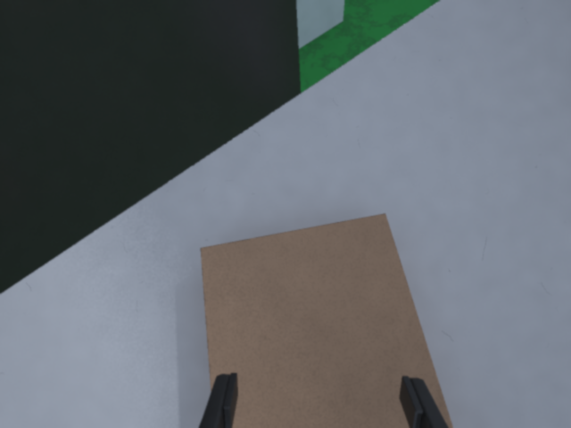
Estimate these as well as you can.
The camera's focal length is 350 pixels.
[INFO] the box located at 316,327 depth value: 184 mm.
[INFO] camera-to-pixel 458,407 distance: 185 mm.
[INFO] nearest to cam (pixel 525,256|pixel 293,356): Pixel 293,356.
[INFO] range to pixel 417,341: 178 mm.
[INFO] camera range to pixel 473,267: 214 mm.
